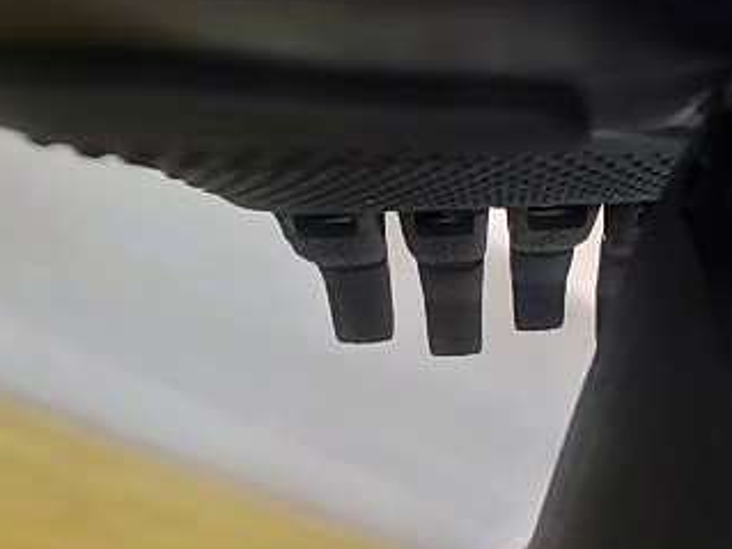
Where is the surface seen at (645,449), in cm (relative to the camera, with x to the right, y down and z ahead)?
(2.9, 1.8, 6.8)

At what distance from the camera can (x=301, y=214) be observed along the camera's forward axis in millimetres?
106

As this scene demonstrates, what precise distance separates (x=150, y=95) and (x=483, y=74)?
0.028 metres

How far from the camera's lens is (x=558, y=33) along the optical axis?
0.173ft

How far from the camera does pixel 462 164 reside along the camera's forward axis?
0.259ft

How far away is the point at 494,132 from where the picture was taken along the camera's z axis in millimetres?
63

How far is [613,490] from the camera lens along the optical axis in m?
0.072

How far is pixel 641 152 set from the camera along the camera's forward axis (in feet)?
0.230

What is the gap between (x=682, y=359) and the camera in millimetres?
64

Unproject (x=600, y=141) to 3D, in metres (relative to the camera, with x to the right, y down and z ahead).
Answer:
(0.023, -0.013, 0.066)

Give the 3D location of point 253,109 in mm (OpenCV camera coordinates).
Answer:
(-9, -14, 63)

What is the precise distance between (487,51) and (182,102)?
26 mm

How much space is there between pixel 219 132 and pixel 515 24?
29 millimetres

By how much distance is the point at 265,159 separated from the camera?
7.5 cm

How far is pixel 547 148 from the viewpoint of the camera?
0.066m
